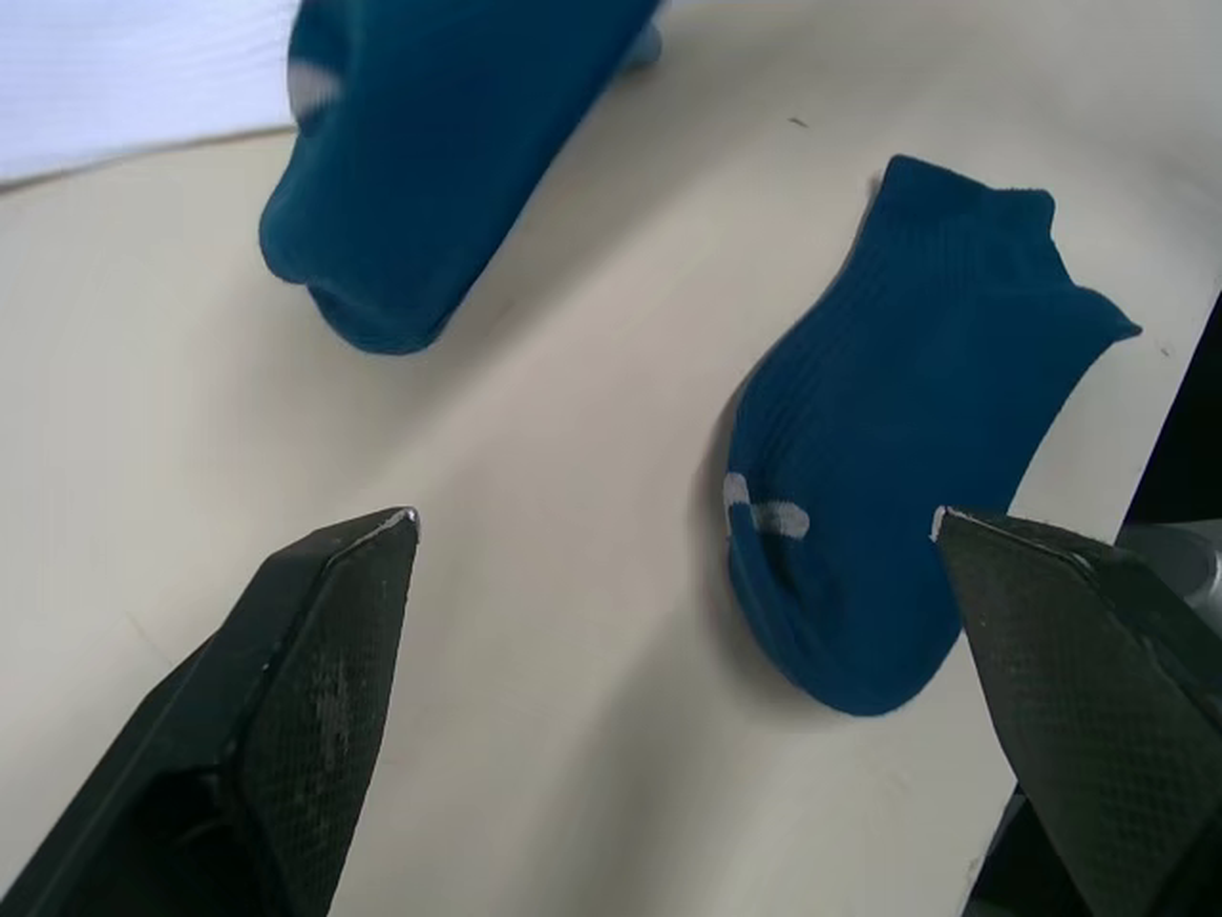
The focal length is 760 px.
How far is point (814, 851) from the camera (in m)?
0.147
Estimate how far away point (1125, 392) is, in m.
0.246
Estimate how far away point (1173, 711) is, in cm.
5.9
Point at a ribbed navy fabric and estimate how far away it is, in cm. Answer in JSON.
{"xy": [913, 392], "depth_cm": 21.3}
